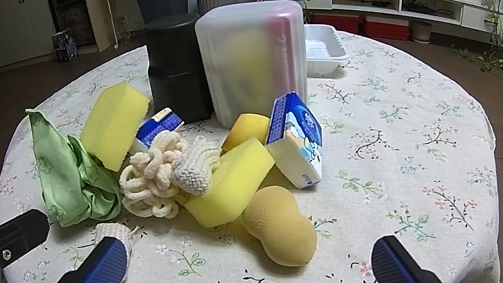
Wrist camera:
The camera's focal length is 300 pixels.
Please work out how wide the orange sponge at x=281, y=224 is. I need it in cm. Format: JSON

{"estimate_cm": 3.2}

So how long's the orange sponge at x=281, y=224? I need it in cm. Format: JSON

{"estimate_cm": 5.6}

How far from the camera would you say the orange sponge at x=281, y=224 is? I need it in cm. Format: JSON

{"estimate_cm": 18.1}

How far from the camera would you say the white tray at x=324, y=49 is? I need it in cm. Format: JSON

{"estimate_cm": 49.9}

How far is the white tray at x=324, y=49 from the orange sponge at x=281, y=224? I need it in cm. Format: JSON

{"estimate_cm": 41.0}

